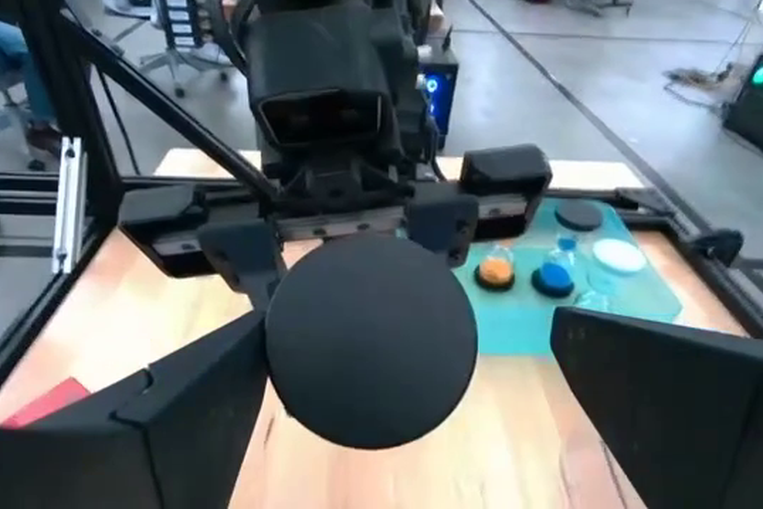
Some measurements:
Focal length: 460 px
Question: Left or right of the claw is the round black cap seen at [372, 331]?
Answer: left

